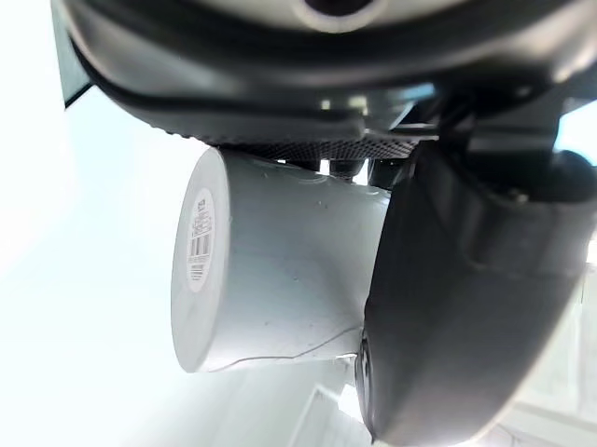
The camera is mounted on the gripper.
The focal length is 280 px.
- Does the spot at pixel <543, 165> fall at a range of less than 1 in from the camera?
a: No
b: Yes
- a
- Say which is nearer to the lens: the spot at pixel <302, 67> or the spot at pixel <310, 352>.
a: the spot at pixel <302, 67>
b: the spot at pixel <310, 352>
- a
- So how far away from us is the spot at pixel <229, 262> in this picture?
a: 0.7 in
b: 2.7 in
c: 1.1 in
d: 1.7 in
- b
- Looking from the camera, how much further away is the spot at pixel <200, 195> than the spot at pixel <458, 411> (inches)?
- 1.0 in
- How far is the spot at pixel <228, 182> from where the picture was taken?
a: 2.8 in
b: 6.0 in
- a
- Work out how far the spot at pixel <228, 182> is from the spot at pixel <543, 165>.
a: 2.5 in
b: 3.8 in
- a
